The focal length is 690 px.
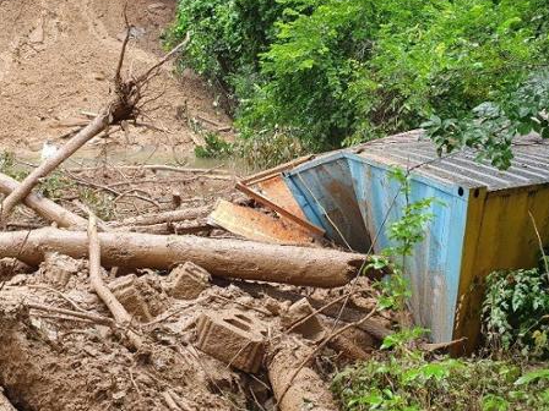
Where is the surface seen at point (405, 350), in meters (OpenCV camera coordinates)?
(0.66, 0.73, 3.47)

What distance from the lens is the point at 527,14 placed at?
707cm

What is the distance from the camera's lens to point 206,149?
13.9 m

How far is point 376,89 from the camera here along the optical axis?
29.4 ft

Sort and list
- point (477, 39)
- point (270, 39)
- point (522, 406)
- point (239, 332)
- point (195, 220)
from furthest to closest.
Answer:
point (270, 39) > point (477, 39) > point (195, 220) > point (239, 332) > point (522, 406)

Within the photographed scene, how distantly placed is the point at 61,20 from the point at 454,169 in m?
16.2

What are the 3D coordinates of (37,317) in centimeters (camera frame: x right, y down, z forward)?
(-143, 68, 429)

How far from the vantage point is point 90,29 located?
61.6 ft

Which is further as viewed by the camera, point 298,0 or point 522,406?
point 298,0

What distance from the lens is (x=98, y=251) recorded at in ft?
18.4

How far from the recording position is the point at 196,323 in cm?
469

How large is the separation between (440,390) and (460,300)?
2.64 ft

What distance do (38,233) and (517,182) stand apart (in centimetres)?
393

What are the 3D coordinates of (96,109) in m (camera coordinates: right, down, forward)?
(-4.23, -2.29, 16.55)

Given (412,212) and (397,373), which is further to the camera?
(412,212)

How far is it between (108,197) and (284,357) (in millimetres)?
4926

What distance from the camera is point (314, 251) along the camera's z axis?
5.40 meters

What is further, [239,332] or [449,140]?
[239,332]

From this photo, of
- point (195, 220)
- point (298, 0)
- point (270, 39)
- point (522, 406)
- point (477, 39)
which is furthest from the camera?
point (270, 39)

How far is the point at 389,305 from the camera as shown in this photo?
3.78 metres

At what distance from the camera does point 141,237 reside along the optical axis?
19.0 feet

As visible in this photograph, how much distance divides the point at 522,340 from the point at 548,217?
873mm

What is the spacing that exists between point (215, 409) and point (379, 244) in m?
2.28
